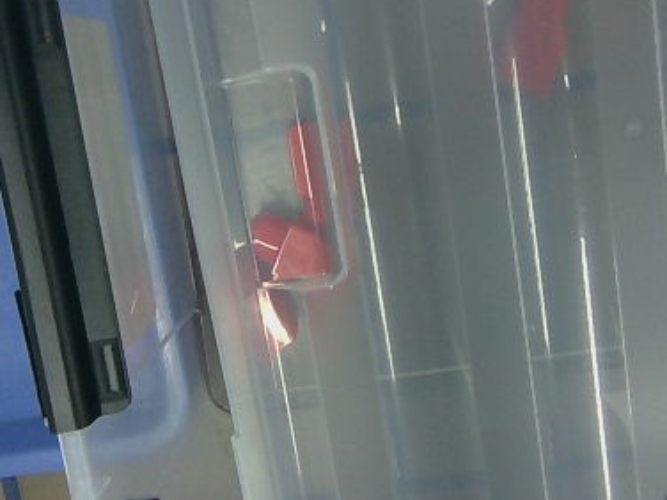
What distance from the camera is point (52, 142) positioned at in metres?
0.296

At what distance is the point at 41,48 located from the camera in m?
0.289

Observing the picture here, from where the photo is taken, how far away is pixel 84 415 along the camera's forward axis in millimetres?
313

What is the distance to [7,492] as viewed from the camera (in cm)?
51.2

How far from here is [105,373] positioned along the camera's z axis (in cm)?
31.6

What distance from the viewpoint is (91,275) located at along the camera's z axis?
0.308m

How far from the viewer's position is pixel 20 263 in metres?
0.300

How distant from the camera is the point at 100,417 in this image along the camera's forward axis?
1.060 ft
